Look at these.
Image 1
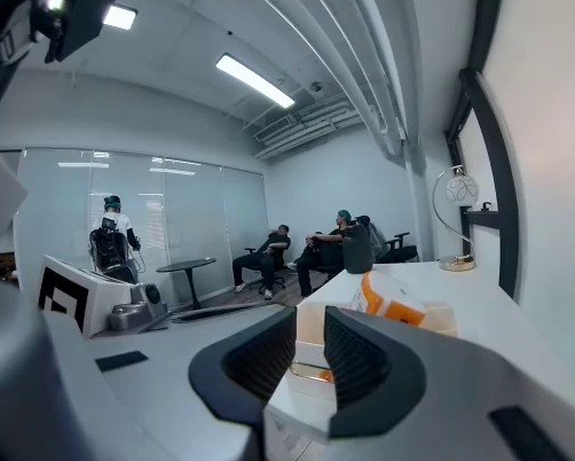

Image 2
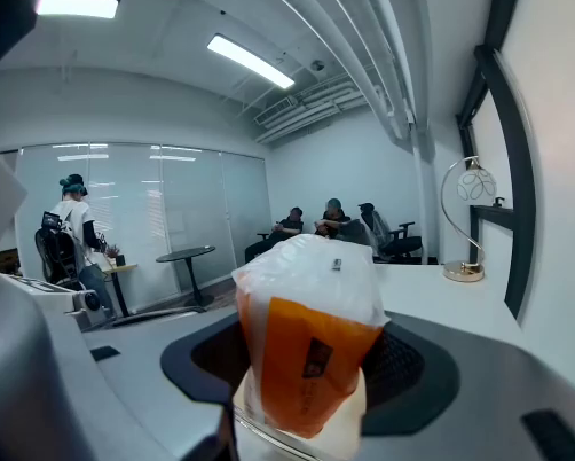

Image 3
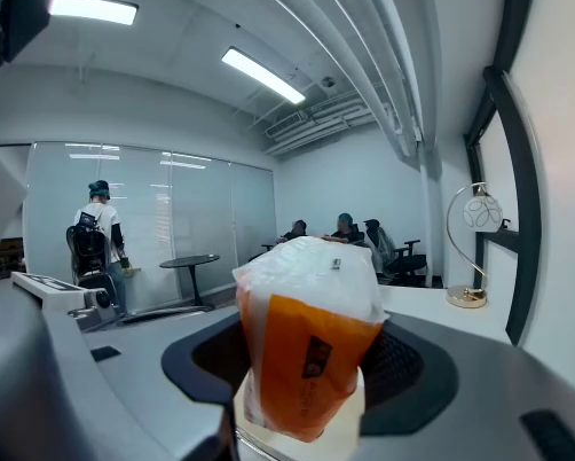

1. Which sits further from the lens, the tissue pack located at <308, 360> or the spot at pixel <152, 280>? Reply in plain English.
I'd go with the spot at pixel <152, 280>.
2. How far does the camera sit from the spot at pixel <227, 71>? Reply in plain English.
It's about 2.06 m away.
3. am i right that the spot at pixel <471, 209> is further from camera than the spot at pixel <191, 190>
no
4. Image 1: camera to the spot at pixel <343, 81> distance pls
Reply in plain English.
0.96 m from the camera.
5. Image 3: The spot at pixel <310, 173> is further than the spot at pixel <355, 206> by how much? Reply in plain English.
Depth difference is 0.57 m.
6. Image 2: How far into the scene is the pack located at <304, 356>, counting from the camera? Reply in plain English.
I'd estimate 0.07 m.
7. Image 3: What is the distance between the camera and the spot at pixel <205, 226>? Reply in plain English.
Close to 2.90 m.
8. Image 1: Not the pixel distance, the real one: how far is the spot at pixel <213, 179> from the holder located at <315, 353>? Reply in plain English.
Approximately 3.44 m.
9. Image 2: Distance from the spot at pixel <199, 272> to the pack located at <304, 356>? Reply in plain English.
Around 3.21 m.
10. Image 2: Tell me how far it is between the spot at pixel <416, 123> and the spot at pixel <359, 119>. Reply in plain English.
That's roughly 1.19 m.
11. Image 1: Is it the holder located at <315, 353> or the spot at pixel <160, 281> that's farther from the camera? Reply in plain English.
The spot at pixel <160, 281> lies farther out.
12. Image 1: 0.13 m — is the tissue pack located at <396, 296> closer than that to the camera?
no
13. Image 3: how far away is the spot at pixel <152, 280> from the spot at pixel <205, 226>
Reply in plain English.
About 1.20 m.
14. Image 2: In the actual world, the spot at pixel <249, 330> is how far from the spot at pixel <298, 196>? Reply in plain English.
It comes to 3.54 m.
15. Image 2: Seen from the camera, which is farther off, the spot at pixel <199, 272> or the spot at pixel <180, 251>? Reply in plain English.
The spot at pixel <199, 272> is the farther one.
